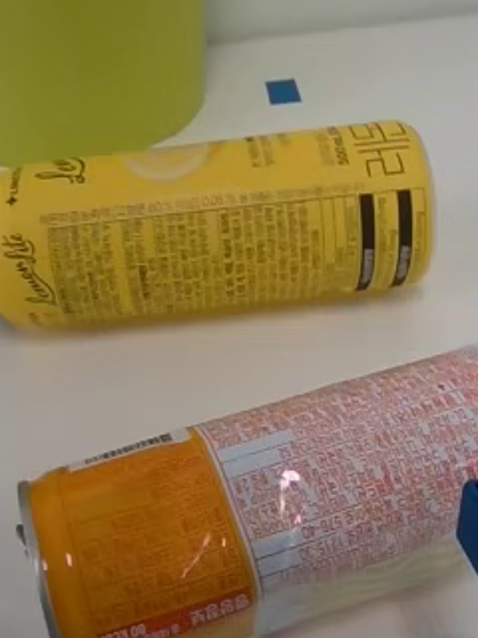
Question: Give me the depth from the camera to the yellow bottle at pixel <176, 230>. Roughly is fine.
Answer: approx. 274 millimeters

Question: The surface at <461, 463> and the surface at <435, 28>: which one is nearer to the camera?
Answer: the surface at <461, 463>

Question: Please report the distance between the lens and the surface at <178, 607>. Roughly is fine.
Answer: approx. 170 millimeters

